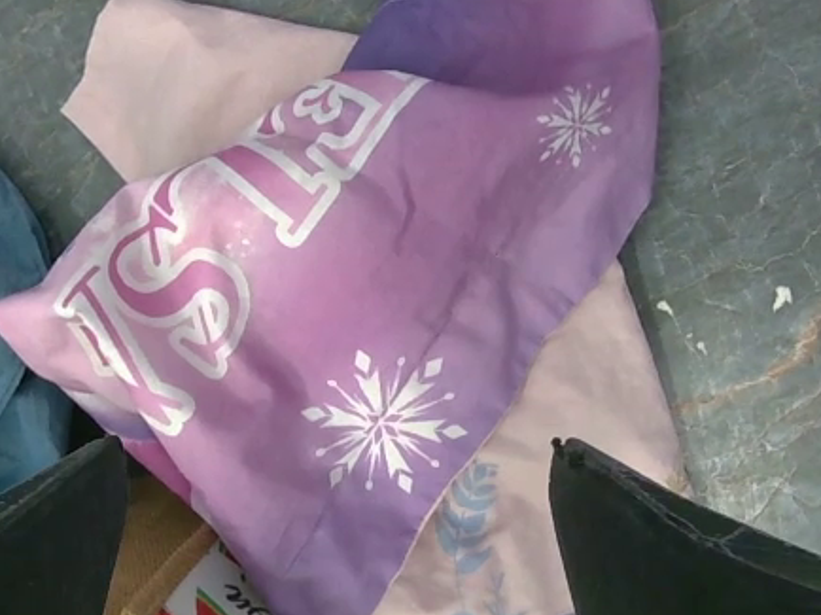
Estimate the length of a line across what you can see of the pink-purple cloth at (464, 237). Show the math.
Physical size ≈ 26.5 cm
Endpoints: (187, 483), (657, 66)
Size in the image = sqrt((657 - 187)^2 + (483 - 66)^2) = 628 px
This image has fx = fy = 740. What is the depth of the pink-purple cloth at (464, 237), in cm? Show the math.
Distance from the camera = focal length * physical size / size in the image = 740 * 26.5 / 628 = 31.2 cm
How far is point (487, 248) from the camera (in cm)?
31.2
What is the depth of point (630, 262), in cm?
34.1
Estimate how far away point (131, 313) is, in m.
0.32
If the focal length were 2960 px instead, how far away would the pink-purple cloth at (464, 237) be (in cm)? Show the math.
Distance from the camera = focal length * physical size / size in the image = 2960 * 26.5 / 628 = 124.9 cm
